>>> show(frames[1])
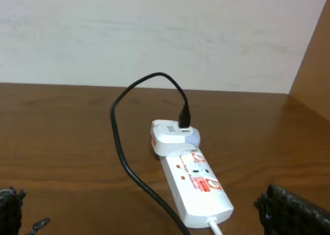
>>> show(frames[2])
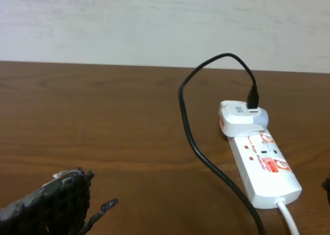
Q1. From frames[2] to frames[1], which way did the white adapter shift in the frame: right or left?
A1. left

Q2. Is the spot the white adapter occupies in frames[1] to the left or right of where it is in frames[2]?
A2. left

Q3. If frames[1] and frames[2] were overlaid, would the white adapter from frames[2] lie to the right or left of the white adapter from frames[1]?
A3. right

